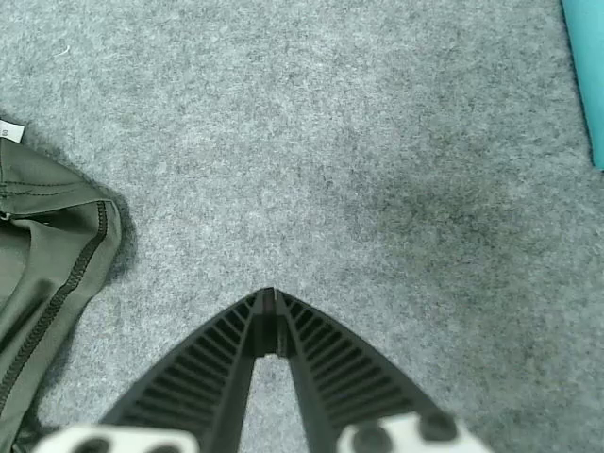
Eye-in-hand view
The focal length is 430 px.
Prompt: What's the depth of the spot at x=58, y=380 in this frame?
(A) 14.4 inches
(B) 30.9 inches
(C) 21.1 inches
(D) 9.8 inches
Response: D

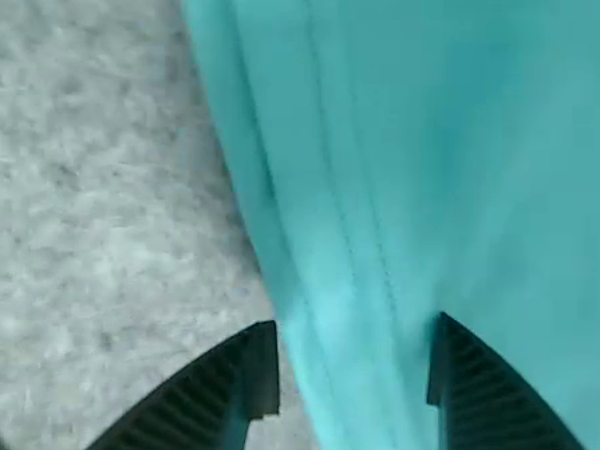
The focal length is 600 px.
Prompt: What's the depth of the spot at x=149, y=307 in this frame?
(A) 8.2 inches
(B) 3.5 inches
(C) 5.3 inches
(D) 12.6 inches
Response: C

